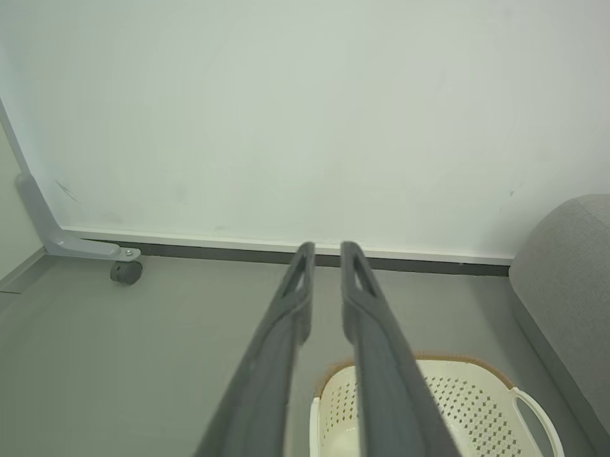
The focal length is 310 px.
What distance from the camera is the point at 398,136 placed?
0.636m

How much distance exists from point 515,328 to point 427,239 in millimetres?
290

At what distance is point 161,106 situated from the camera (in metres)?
0.623

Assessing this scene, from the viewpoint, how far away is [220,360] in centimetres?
59.1

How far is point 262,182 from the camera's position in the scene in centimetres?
69.9

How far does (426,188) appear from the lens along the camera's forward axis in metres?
0.693

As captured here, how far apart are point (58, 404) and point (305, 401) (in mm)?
414

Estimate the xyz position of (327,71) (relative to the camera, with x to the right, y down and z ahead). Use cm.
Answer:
(4.3, -29.2, 57.7)

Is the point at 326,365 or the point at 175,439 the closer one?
the point at 175,439

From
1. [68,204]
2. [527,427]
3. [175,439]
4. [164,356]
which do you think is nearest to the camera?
[527,427]

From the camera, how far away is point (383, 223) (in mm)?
747

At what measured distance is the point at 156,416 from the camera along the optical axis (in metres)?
0.501

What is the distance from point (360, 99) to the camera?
0.600 m

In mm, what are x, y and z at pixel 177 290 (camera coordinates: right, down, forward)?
(-292, 143, 722)

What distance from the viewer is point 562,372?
49.4cm

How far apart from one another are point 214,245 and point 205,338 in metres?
0.238

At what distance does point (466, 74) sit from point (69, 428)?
917 mm

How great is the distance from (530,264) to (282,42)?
0.643 metres

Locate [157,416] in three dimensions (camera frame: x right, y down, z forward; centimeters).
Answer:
(-24.3, 31.1, 50.2)

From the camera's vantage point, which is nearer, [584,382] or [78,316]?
[584,382]

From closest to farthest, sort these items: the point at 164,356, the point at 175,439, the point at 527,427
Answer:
the point at 527,427 → the point at 175,439 → the point at 164,356

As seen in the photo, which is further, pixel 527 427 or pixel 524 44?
pixel 524 44
